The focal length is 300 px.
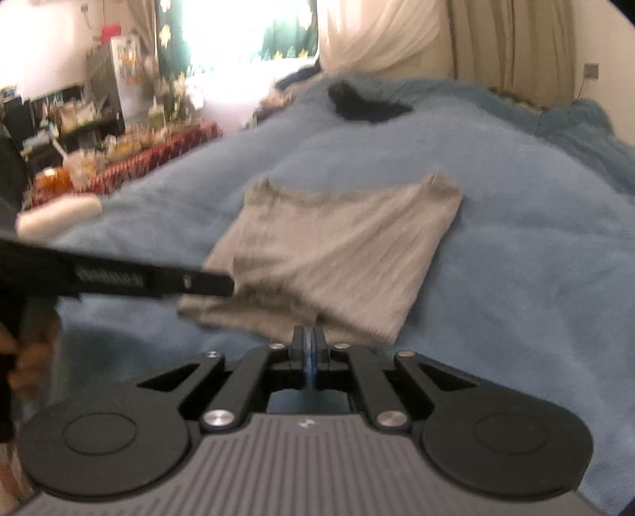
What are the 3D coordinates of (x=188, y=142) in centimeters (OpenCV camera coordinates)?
(-75.3, -75.4, 162.0)

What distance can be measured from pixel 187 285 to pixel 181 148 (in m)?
1.723

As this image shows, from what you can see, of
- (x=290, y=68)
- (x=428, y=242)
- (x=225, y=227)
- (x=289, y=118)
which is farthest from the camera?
(x=290, y=68)

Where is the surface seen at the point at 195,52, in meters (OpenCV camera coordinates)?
(-1.163, -2.144, 2.262)

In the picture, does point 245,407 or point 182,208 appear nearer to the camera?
point 245,407

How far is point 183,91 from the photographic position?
258.9 centimetres

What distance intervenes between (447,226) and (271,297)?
20.1 centimetres

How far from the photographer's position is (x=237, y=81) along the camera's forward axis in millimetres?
2315

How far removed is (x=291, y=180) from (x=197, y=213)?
0.176m

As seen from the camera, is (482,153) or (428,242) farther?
(482,153)

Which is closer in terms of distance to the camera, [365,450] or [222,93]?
[365,450]

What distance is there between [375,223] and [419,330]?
0.144m

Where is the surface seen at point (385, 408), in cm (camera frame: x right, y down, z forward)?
(1.9, 3.7, 6.7)

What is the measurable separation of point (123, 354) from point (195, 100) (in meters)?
3.227

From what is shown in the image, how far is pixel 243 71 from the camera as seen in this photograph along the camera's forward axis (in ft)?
7.291

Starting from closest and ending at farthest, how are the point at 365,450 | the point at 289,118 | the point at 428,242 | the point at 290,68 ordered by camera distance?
the point at 365,450, the point at 428,242, the point at 289,118, the point at 290,68

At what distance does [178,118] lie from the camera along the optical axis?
8.981 ft

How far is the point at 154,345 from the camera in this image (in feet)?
0.735

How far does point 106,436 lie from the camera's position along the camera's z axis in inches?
1.91

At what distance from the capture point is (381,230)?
310 mm

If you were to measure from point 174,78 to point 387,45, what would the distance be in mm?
2298

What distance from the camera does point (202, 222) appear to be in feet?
1.380

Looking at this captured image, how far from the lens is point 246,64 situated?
2.165 m
